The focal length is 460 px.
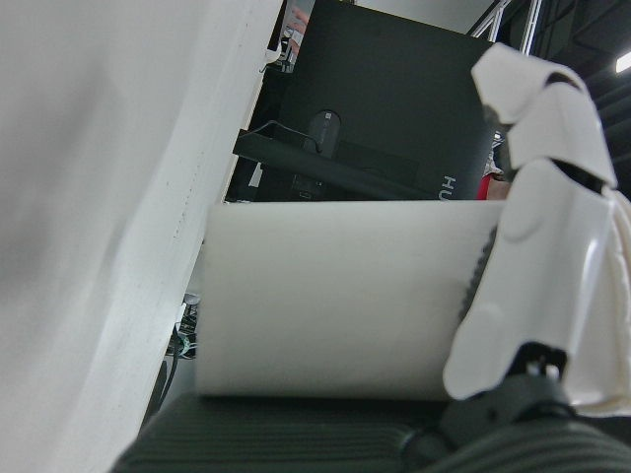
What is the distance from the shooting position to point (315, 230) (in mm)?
109

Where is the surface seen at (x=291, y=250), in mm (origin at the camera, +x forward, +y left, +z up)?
(108, 6, -2)

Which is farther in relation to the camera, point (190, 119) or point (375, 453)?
point (190, 119)

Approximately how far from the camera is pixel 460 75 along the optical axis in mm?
671

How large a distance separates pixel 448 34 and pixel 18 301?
0.688m

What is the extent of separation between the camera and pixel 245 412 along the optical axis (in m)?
0.106

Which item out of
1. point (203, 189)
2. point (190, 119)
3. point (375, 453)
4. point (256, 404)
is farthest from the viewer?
point (203, 189)

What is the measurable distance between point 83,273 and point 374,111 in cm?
56.2

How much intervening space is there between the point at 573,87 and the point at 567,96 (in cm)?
1.8

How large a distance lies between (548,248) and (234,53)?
0.287 meters

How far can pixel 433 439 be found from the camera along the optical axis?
91 mm

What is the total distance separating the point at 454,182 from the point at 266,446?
2.052 ft

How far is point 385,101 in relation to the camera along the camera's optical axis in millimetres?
670

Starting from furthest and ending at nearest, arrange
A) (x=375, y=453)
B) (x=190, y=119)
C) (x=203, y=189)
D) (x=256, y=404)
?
(x=203, y=189)
(x=190, y=119)
(x=256, y=404)
(x=375, y=453)

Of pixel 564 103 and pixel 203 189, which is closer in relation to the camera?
pixel 564 103

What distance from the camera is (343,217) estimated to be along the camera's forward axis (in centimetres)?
11.1

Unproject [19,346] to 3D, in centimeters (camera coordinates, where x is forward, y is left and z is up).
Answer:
(14.2, 9.3, -3.3)

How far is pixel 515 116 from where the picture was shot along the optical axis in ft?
0.415

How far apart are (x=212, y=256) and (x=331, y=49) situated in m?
0.638

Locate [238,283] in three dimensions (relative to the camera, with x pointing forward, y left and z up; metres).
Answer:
(0.107, 0.018, -0.010)

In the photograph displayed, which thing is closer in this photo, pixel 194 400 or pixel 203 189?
pixel 194 400

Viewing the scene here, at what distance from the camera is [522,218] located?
9.4cm

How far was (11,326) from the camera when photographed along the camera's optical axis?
0.437ft
